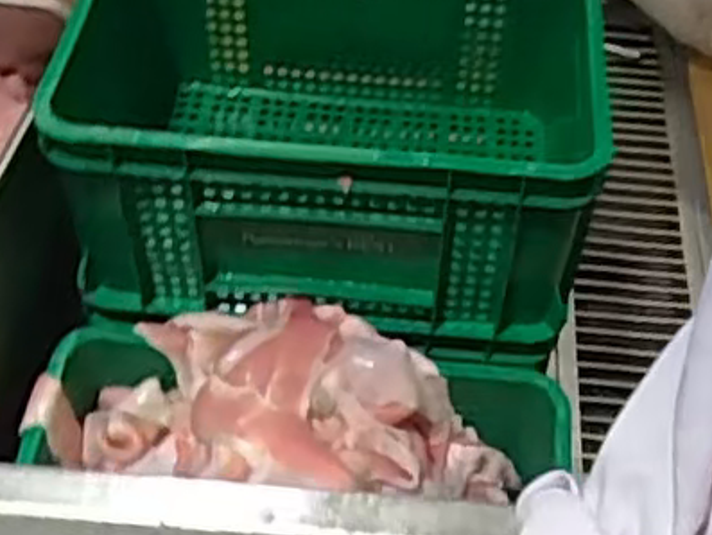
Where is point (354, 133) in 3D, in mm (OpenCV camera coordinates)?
(-2, -164, 1350)

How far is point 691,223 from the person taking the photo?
2.011 m

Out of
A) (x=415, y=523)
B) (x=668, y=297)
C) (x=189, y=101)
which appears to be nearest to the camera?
(x=415, y=523)

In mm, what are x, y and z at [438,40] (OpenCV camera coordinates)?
(94, -257, 1237)

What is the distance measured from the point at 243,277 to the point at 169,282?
0.077 meters

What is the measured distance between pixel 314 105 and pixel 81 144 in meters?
0.416

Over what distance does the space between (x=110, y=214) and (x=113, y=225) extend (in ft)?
0.041

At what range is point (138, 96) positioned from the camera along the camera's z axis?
1.288 m

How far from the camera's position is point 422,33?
1.231 meters

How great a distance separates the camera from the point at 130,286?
1137 mm

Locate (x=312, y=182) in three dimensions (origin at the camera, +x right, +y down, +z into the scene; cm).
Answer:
(-3.8, -7.6, 98.6)

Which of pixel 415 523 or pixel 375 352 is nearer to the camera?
pixel 415 523

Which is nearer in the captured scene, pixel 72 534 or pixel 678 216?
pixel 72 534

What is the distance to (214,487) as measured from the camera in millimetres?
632

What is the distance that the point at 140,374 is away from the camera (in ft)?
3.789

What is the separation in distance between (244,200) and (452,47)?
369 mm

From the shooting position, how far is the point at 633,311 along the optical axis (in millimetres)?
1854

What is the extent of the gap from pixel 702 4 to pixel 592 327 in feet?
2.827

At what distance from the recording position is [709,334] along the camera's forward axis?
0.421 meters

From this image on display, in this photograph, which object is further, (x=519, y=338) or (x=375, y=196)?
(x=519, y=338)

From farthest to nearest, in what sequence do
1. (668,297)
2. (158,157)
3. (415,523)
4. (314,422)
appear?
(668,297)
(314,422)
(158,157)
(415,523)

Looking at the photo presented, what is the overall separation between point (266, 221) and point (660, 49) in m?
1.422

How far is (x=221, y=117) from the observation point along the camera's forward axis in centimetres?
131.9
